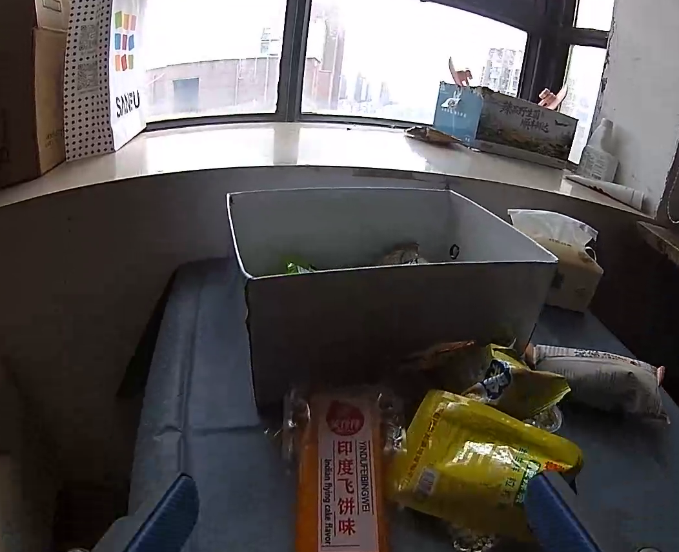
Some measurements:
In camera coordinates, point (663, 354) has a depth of 93.6 centimeters.
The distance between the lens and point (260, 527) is 21.5 centimeters.
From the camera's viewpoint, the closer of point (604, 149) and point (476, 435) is point (476, 435).
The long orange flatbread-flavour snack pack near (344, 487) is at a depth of 22.0 centimeters.
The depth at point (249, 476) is 25.0 centimeters.
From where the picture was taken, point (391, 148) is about 71.2 centimeters away.
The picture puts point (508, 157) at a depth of 88.4 centimeters.
